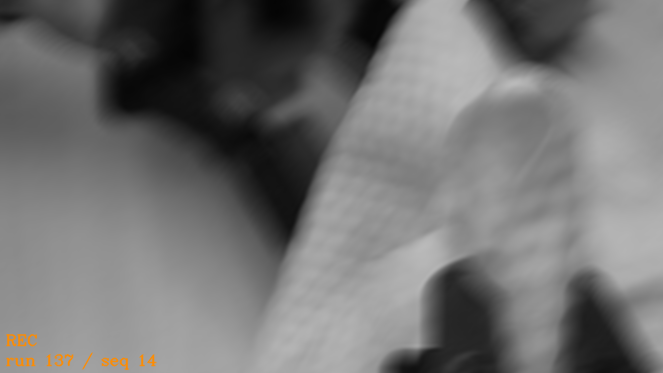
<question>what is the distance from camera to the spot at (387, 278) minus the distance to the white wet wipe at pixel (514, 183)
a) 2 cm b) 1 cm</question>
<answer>a)</answer>
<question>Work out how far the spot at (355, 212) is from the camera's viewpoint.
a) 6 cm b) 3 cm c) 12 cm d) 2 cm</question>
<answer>c)</answer>
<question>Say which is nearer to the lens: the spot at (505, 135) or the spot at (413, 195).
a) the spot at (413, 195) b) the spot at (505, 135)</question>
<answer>b)</answer>
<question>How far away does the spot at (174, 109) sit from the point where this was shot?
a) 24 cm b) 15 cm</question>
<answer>b)</answer>
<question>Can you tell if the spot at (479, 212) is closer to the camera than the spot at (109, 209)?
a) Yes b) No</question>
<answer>a)</answer>
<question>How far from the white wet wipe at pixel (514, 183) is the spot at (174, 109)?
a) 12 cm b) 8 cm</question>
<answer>b)</answer>
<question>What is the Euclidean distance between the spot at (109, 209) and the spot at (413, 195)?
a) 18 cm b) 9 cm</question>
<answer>a)</answer>
